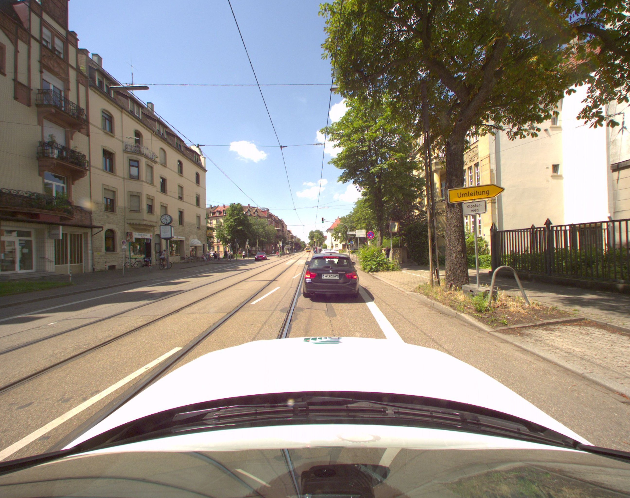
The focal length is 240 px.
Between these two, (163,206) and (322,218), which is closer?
(163,206)

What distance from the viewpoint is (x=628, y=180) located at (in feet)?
34.7

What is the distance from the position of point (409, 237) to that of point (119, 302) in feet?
56.5

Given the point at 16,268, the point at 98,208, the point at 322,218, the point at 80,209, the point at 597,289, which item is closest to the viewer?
the point at 597,289

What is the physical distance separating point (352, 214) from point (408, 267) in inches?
1561

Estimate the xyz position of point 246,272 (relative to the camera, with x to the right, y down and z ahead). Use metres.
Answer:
(-5.43, 1.81, 17.61)

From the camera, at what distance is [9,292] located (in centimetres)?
940

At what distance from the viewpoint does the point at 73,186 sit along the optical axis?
17.7 metres

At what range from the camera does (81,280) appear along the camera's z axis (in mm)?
14436

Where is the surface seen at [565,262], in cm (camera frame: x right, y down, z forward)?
(827, 48, 791)

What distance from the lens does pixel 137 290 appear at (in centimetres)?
1043

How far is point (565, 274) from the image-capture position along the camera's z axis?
7917mm

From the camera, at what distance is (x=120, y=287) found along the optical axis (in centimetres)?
1223

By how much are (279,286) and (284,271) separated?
7754mm

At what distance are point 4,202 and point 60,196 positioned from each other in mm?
2713

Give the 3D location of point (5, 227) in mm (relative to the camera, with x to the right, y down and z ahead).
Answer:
(-18793, -1159, 14100)

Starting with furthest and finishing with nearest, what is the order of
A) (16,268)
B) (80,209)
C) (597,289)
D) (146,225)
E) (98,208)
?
(146,225), (98,208), (80,209), (16,268), (597,289)

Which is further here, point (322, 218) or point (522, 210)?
point (322, 218)

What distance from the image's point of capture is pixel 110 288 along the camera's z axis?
40.6 feet

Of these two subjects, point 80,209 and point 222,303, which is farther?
point 80,209

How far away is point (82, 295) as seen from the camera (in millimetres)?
9987

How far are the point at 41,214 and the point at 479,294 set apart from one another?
914 inches

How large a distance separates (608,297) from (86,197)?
95.5ft
